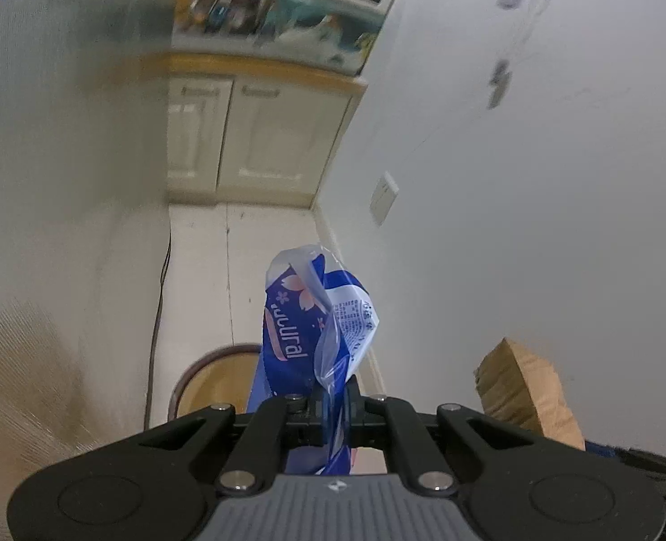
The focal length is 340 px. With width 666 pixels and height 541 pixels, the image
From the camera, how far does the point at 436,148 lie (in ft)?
1.984

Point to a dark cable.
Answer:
(160, 317)

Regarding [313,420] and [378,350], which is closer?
[313,420]

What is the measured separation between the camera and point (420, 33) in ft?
2.055

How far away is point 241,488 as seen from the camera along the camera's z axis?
5.3 cm

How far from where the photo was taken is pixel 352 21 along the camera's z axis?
0.753m

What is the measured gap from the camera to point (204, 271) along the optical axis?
88.0 centimetres

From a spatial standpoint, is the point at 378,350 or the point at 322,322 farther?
the point at 378,350

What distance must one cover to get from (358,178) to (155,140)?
531 mm

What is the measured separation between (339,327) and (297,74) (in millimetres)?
884

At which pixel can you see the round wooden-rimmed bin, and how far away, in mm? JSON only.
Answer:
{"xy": [216, 376], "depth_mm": 468}

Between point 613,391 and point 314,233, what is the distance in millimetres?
974

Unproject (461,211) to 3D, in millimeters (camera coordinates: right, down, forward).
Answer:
(220, -105, 546)

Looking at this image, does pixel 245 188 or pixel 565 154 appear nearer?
pixel 565 154

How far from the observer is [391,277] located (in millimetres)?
739

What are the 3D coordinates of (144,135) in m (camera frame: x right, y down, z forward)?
(-0.349, -0.262, 0.524)

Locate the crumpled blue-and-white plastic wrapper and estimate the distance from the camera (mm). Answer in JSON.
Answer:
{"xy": [313, 330], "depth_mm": 136}

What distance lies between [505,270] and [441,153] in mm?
263

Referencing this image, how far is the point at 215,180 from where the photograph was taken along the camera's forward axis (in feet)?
3.299

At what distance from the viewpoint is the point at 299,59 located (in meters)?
0.811
